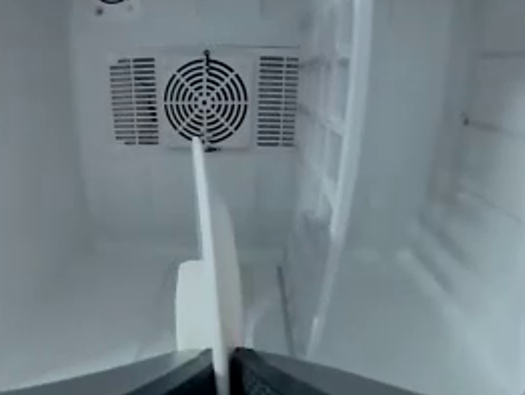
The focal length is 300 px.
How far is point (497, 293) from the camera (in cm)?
20.5
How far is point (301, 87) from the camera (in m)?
0.265
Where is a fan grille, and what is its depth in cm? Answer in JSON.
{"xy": [205, 99], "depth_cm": 27.6}
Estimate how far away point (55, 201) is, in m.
0.270
